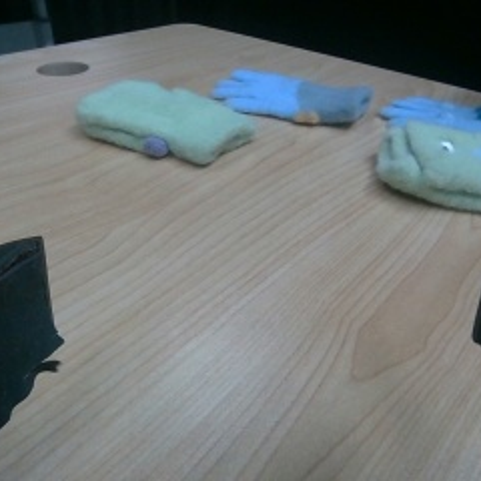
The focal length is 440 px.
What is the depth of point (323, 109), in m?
0.328
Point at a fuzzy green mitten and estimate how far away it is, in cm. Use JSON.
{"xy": [159, 121], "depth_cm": 28.4}
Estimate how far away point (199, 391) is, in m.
0.146
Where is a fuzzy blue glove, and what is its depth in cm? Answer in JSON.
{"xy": [291, 99], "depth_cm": 34.9}
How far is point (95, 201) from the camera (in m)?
0.236
